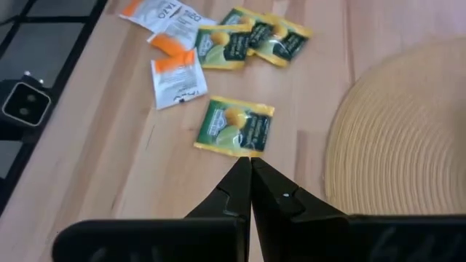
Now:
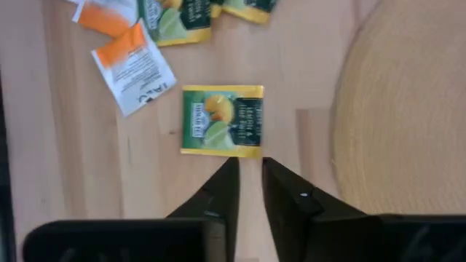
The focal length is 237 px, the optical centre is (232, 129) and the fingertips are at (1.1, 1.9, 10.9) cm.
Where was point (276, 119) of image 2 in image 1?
[280, 135]
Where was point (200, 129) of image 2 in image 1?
[216, 129]
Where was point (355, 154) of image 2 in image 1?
[342, 174]
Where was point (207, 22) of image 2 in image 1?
[242, 58]
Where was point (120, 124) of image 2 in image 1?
[151, 114]
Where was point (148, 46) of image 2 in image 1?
[195, 65]
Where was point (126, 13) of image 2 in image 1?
[185, 42]
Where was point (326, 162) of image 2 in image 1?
[318, 177]
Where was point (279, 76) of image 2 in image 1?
[288, 104]
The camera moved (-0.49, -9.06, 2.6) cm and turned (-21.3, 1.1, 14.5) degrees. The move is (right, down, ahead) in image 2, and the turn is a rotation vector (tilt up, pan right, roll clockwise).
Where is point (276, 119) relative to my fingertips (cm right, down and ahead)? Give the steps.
Same point in image 1: (280, 135)
Lens distortion: small
With the camera's turn undone = (280, 135) rotated by (21.3, -1.1, -14.5) degrees = (267, 32)
Parallax in y = 32 - 119 = -87 px
Pixels from centre = 32 - 129 = -97 px
Depth = (focal length * move down - pixels from centre * move ahead) / parallax = (237 * (-9.06) - (-97) * 2.6) / (-87) = (-2147.22 - (-252.2)) / (-87) = -1895.02 / (-87) = 21.8 cm
Right of the camera = (x - centre x) * depth / focal length = (276 - 232) * 21.8 / 237 = 4.0 cm
Down from the camera = (y - centre y) * depth / focal length = (119 - 129) * 21.8 / 237 = -0.9 cm
From the fingertips = (right, down, depth) - fingertips = (4.0, -0.9, 21.8) - (1.1, 1.9, 10.9) = (2.9, -2.8, 10.9) cm
Between the fingers? no
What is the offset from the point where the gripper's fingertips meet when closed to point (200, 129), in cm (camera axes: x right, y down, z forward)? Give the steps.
Same point in image 1: (216, 129)
Lens distortion: small
With the camera's turn undone = (216, 129) rotated by (21.3, -1.1, -14.5) degrees = (199, 43)
Parallax in y = 43 - 129 = -86 px
Pixels from centre = 43 - 129 = -86 px
Depth = (focal length * move down - pixels from centre * move ahead) / parallax = (237 * (-9.06) - (-86) * 2.6) / (-86) = (-2147.22 - (-223.6)) / (-86) = -1923.62 / (-86) = 22.4 cm
Right of the camera = (x - centre x) * depth / focal length = (200 - 232) * 22.4 / 237 = -3.0 cm
Down from the camera = (y - centre y) * depth / focal length = (129 - 129) * 22.4 / 237 = 0.0 cm
From the fingertips = (right, down, depth) - fingertips = (-3.0, 0.0, 22.4) - (1.1, 1.9, 10.9) = (-4.1, -1.9, 11.5) cm
Between the fingers? no
